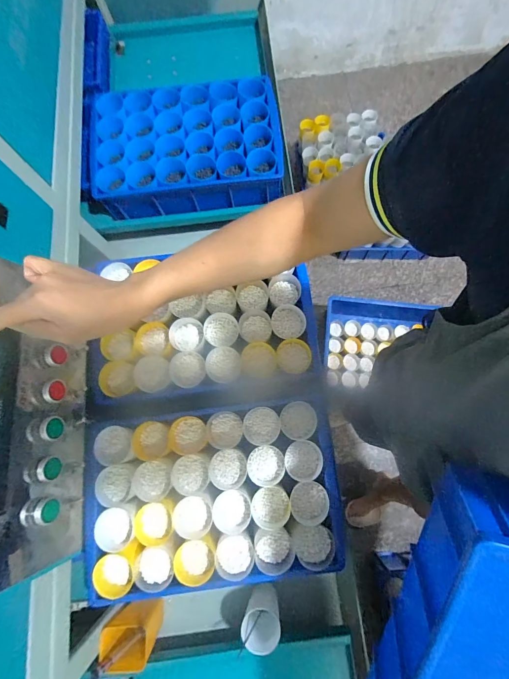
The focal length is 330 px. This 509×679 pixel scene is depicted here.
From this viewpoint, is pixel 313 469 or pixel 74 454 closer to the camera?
pixel 74 454

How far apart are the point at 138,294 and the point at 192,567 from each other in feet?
1.484

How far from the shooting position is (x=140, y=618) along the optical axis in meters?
0.582

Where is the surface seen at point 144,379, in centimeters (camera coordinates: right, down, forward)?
(-19.6, 7.0, 61.7)

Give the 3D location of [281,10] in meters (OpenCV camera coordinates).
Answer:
(0.110, -1.280, 1.219)

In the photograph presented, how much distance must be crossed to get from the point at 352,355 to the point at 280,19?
135.8 centimetres

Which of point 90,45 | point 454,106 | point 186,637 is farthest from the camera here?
point 90,45

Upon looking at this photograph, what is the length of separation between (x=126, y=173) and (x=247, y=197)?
25.7 cm

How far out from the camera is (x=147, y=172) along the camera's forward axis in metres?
0.696

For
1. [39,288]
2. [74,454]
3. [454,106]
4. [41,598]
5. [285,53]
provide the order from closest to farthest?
[454,106]
[39,288]
[74,454]
[41,598]
[285,53]

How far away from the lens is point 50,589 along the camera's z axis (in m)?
0.510

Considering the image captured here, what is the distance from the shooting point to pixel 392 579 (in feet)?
3.143

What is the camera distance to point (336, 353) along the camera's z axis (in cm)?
119.9

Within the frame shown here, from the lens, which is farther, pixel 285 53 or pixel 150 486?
pixel 285 53

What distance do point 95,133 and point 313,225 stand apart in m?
0.642

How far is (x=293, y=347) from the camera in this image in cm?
60.0

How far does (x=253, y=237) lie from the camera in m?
0.335

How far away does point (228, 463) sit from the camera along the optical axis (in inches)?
22.82

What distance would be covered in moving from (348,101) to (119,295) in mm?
1671

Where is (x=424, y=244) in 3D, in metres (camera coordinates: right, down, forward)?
(0.143, -0.079, 0.260)

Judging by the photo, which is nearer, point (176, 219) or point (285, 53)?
point (176, 219)

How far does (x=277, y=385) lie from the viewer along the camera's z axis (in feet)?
1.987

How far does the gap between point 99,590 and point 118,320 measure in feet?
1.453
